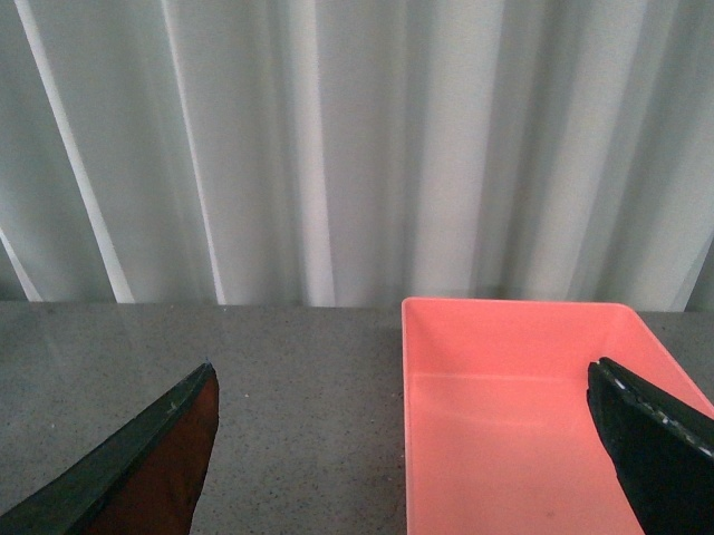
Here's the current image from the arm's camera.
Query: Any bin in view? Reply YES or NO.
Result: YES
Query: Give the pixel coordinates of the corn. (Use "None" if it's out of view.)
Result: None
